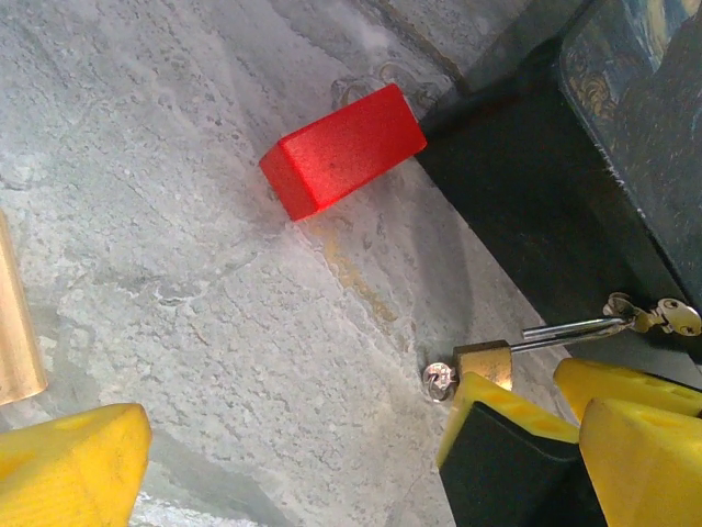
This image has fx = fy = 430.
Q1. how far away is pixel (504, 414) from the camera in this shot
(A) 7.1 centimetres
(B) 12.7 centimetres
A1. B

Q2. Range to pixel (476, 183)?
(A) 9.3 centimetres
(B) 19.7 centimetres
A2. B

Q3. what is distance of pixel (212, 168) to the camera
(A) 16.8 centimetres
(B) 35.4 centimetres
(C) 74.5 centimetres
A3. A

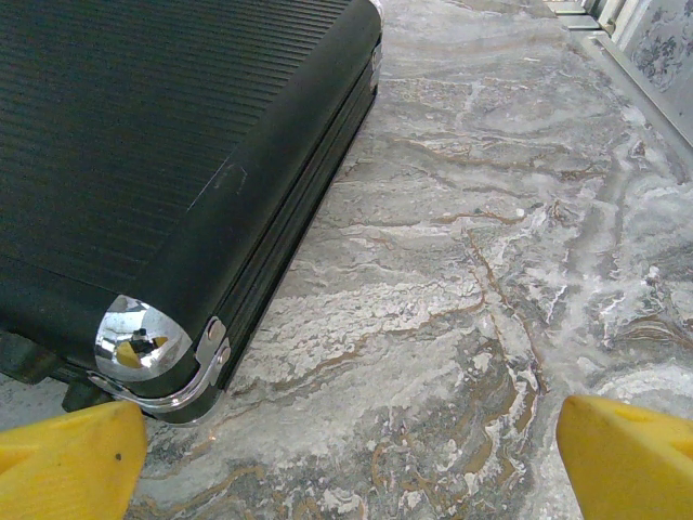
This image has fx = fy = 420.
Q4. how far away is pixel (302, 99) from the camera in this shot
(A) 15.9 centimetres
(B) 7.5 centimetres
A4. A

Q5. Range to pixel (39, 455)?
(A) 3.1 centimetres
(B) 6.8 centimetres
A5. B

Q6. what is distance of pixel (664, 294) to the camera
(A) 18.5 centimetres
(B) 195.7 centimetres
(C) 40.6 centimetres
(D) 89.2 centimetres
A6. A

